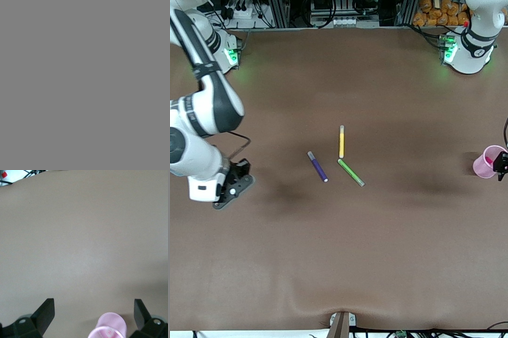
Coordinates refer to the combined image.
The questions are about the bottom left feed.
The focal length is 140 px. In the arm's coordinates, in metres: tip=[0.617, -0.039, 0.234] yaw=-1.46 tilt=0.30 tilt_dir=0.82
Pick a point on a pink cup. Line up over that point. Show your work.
Pink cup: pixel (108, 329)
Spot straight below the gripper: (115, 287)
Offset right in the image ≈ -0.010 m
Offset up in the image ≈ -0.082 m
Image right, in the arm's axes = (cos(yaw), sin(yaw)) = (cos(-1.46), sin(-1.46)) = (0.111, -0.994)
Image up, in the arm's axes = (-sin(yaw), cos(yaw)) = (0.994, 0.111)
Move = offset right × image right + offset up × image up = -0.010 × (0.111, -0.994) + (-0.082) × (0.994, 0.111) = (-0.083, 0.001) m
New position = tip + move = (0.617, -0.039) + (-0.083, 0.001) = (0.534, -0.038) m
Length of the move = √((-0.083)² + 0.001²) = 0.083 m
Lined up already (within 0.02 m)? 0.083 ≥ 0.02, so no
